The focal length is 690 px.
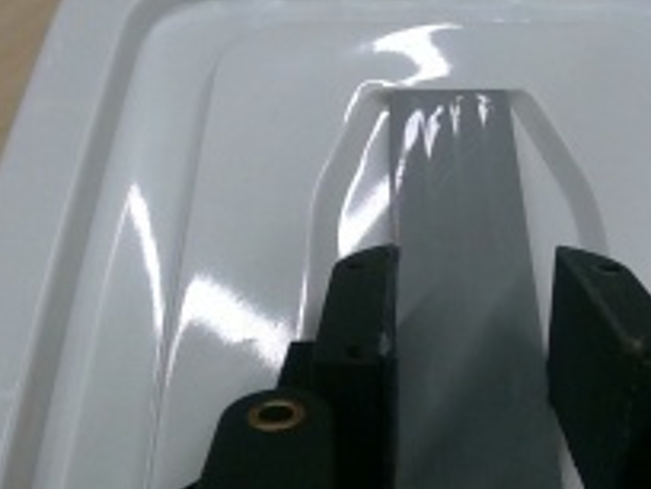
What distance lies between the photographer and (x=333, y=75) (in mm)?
164

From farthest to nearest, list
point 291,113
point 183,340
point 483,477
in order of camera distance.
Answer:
point 291,113
point 183,340
point 483,477

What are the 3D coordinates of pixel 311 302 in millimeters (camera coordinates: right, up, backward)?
(-2, -10, -122)

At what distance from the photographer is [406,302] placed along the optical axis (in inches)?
4.48

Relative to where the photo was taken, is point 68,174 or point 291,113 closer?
point 68,174

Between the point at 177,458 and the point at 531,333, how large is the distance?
5.7cm

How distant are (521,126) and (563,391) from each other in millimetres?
77

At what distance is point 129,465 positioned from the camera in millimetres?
102

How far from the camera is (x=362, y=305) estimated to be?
85 millimetres

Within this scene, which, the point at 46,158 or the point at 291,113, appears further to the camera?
the point at 291,113

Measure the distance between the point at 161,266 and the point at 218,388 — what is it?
0.097ft

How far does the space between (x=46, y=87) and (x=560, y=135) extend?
0.353ft

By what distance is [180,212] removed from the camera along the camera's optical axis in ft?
0.457

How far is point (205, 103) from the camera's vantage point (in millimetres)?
161

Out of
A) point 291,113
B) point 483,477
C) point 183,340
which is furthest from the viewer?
point 291,113

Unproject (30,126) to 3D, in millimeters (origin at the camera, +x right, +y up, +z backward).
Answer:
(-55, 22, -139)

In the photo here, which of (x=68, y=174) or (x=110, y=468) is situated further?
(x=68, y=174)

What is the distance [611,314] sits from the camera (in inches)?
3.05

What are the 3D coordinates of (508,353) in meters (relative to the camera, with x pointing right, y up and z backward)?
(0.029, -0.017, -0.106)

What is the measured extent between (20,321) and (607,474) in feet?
0.277

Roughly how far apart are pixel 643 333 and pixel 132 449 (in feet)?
0.239

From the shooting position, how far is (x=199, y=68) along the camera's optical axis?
0.167m

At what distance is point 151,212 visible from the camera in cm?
13.8
